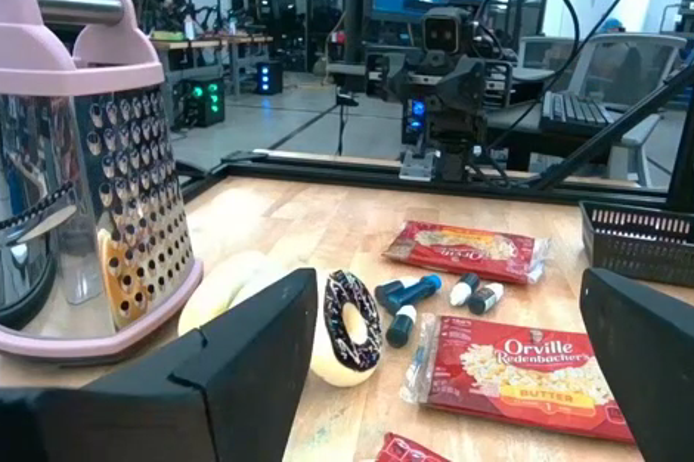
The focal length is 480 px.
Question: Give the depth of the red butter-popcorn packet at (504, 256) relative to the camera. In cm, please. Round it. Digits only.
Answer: 53

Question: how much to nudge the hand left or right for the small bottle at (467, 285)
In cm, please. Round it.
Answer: right 5

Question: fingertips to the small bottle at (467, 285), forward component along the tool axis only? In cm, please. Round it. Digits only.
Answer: 31

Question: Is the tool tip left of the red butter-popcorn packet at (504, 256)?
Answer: yes

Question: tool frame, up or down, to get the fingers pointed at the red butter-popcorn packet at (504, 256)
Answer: down

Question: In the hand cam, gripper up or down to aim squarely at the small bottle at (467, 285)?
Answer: down

